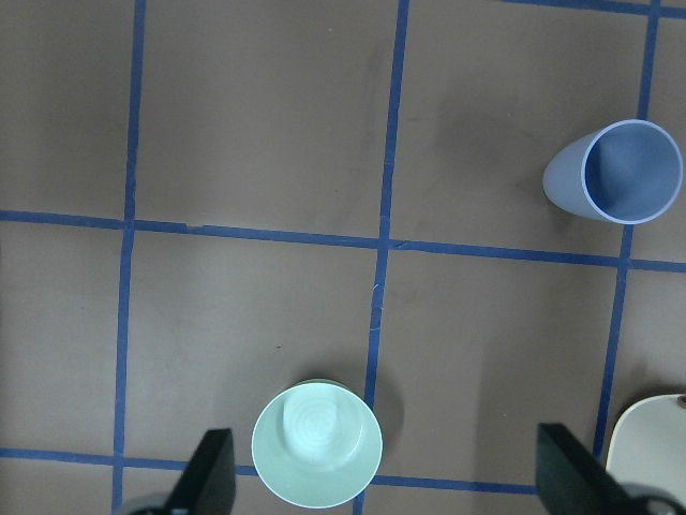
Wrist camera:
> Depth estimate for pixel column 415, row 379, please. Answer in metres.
~0.495 m.
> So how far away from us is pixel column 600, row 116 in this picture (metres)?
~0.473 m.
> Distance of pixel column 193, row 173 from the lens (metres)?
~0.473 m.
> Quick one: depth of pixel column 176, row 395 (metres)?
~0.493 m.
